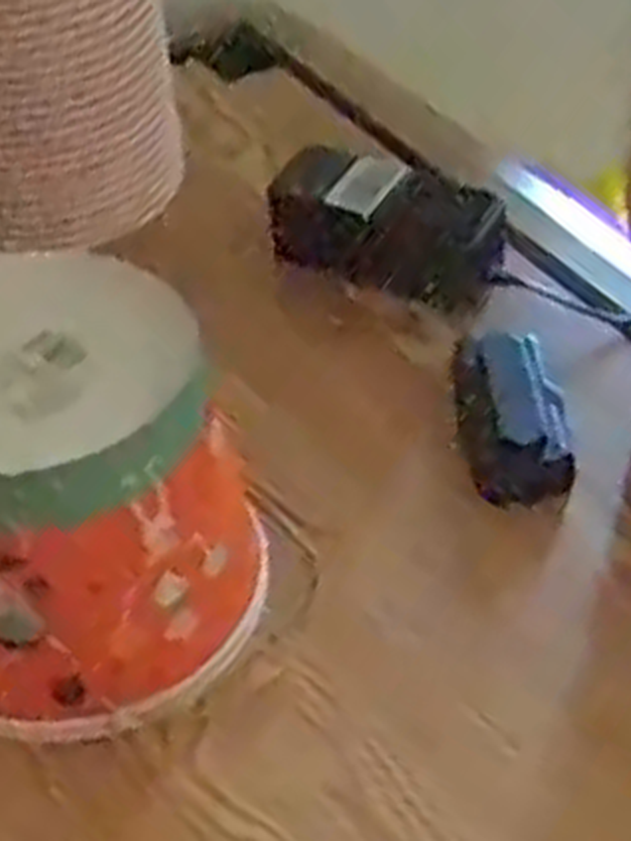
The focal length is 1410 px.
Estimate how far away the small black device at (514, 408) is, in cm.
72.8
